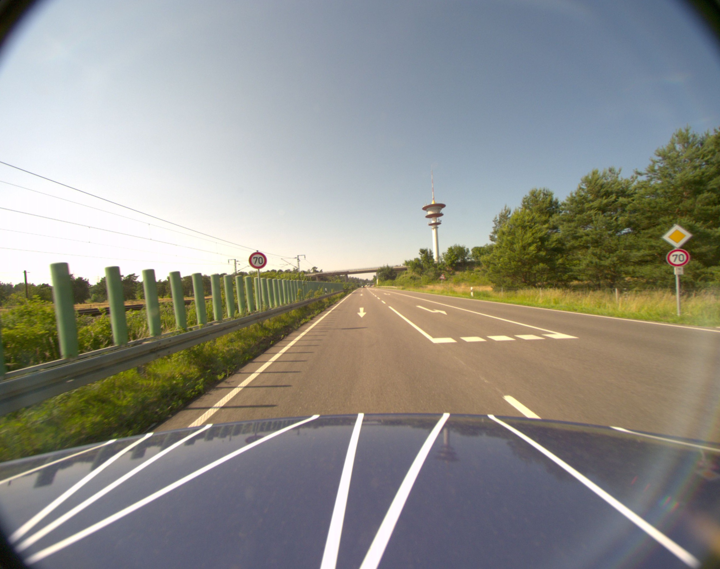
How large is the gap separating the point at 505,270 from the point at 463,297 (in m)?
4.47

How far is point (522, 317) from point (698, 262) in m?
18.0

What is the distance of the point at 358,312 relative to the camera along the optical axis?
49.1 ft

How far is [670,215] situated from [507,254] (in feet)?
34.3

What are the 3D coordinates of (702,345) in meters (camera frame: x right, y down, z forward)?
(8.03, 1.37, 5.95)

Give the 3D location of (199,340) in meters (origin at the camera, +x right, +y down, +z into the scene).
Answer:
(-3.30, 1.09, 5.17)

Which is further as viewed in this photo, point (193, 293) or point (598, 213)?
point (598, 213)

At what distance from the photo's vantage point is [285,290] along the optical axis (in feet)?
40.6

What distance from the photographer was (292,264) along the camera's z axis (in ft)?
172

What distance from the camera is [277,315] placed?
33.1 ft

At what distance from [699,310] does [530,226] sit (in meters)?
17.0

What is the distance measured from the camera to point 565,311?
12109 millimetres

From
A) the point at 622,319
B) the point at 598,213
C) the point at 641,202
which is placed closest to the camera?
the point at 622,319

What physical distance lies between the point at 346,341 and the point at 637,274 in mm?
22189

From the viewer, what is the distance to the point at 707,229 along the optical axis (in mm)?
17951

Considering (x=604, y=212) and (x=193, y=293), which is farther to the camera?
(x=604, y=212)

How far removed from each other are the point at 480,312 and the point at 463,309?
5.63 feet

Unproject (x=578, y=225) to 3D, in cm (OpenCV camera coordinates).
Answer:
(1977, -561, 2306)

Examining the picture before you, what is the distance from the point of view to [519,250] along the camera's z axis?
2284cm

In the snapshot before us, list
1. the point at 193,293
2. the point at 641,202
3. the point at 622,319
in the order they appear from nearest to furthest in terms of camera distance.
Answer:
1. the point at 193,293
2. the point at 622,319
3. the point at 641,202

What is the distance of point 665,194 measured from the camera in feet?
58.5

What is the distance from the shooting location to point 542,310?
13325 mm
